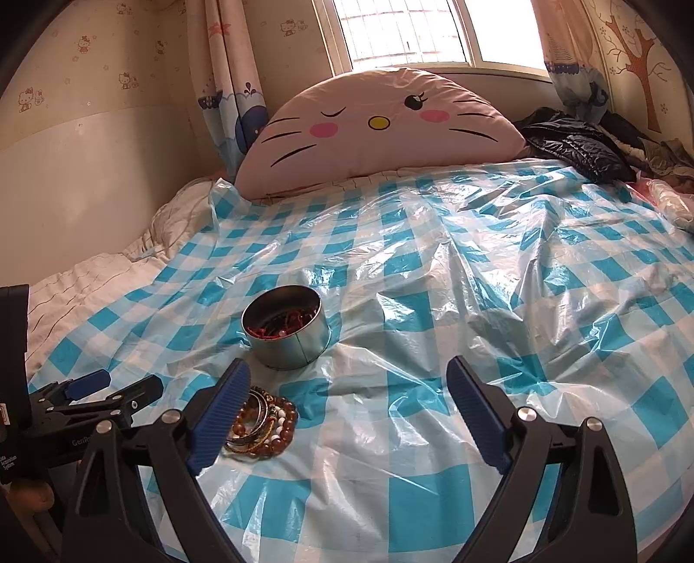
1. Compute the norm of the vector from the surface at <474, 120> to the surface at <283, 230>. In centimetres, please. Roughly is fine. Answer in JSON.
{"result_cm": 73}
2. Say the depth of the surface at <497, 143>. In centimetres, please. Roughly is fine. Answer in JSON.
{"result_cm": 70}
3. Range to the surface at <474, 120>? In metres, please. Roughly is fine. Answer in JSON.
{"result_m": 0.70}
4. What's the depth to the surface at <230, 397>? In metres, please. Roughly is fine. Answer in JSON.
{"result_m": 0.09}
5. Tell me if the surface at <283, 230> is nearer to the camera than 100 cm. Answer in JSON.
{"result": true}
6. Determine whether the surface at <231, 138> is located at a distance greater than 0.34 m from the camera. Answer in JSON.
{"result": true}
